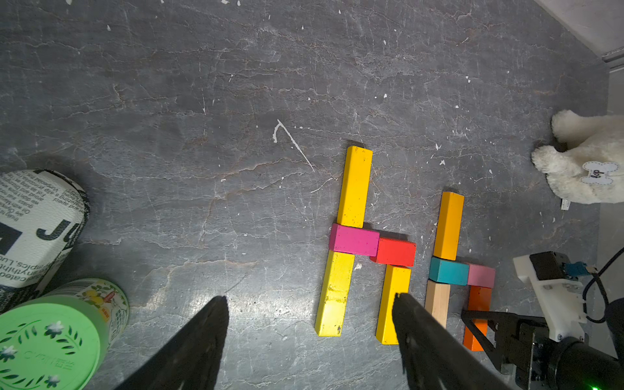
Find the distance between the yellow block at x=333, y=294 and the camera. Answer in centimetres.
25.0
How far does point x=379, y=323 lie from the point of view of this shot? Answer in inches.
11.1
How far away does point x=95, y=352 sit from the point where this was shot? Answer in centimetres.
15.0
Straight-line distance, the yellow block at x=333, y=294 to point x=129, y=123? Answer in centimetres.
26.3
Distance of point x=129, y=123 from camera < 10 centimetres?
Nope.
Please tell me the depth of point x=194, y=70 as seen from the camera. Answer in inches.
8.7
